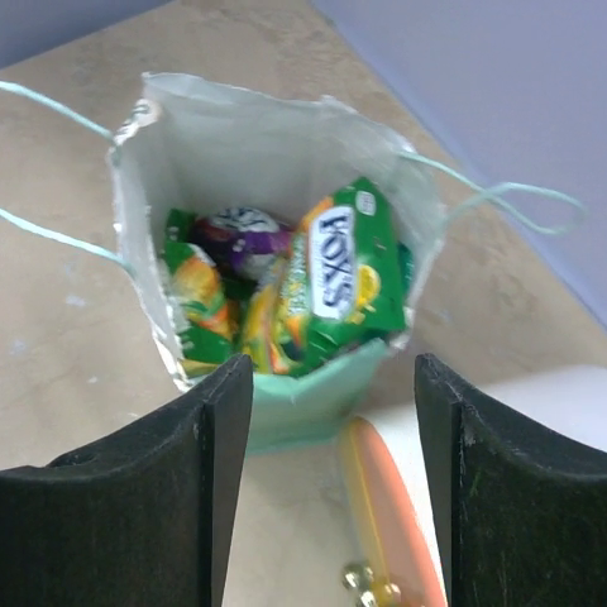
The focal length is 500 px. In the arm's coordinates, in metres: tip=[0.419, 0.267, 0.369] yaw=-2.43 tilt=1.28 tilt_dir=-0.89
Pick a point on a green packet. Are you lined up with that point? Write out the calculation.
Green packet: at (342, 296)
Going straight down, the gripper lands at: (301, 463)
Offset right in the picture ~ 0.016 m
Offset up in the picture ~ 0.073 m
Picture right, in the arm's axes = (cos(yaw), sin(yaw)) = (cos(-2.43), sin(-2.43)) = (-0.757, -0.653)
Picture up, in the arm's axes = (-sin(yaw), cos(yaw)) = (0.653, -0.757)
Move = offset right * picture right + offset up * picture up = 0.016 * (-0.757, -0.653) + 0.073 * (0.653, -0.757) = (0.036, -0.066) m
New position = tip + move = (0.419, 0.267) + (0.036, -0.066) = (0.455, 0.201) m
Distance to move = sqrt(0.036**2 + (-0.066)**2) = 0.075 m
Lined up (within 0.02 m)? 0.075 >= 0.02, so no
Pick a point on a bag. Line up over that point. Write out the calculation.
Bag: at (204, 146)
Going straight down, the gripper lands at: (301, 463)
Offset right in the picture ~ -0.078 m
Offset up in the picture ~ 0.197 m
Picture right, in the arm's axes = (cos(yaw), sin(yaw)) = (cos(-2.43), sin(-2.43)) = (-0.757, -0.653)
Picture up, in the arm's axes = (-sin(yaw), cos(yaw)) = (0.653, -0.757)
Move = offset right * picture right + offset up * picture up = -0.078 * (-0.757, -0.653) + 0.197 * (0.653, -0.757) = (0.188, -0.098) m
New position = tip + move = (0.419, 0.267) + (0.188, -0.098) = (0.607, 0.169) m
Distance to move = sqrt(0.188**2 + (-0.098)**2) = 0.212 m
Lined up already (within 0.02 m)? 0.212 >= 0.02, so no
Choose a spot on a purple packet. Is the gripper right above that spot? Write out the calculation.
Purple packet: at (243, 239)
Going straight down, the gripper lands at: (301, 463)
Offset right in the picture ~ -0.052 m
Offset up in the picture ~ 0.154 m
Picture right, in the arm's axes = (cos(yaw), sin(yaw)) = (cos(-2.43), sin(-2.43)) = (-0.757, -0.653)
Picture up, in the arm's axes = (-sin(yaw), cos(yaw)) = (0.653, -0.757)
Move = offset right * picture right + offset up * picture up = -0.052 * (-0.757, -0.653) + 0.154 * (0.653, -0.757) = (0.140, -0.083) m
New position = tip + move = (0.419, 0.267) + (0.140, -0.083) = (0.559, 0.184) m
Distance to move = sqrt(0.140**2 + (-0.083)**2) = 0.163 m
Lined up (within 0.02 m)? 0.163 >= 0.02, so no
